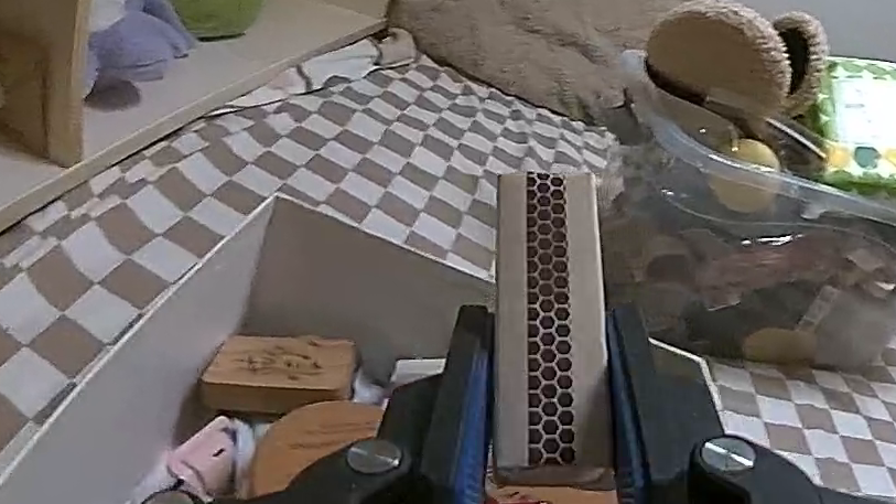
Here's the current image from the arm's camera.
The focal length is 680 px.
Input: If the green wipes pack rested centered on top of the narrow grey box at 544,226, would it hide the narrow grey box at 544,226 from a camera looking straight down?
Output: Yes.
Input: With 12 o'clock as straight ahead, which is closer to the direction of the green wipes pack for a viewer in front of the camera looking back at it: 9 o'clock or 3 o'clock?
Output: 9 o'clock.
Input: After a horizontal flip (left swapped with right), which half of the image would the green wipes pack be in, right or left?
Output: Left.
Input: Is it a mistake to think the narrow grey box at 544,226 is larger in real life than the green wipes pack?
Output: Yes.
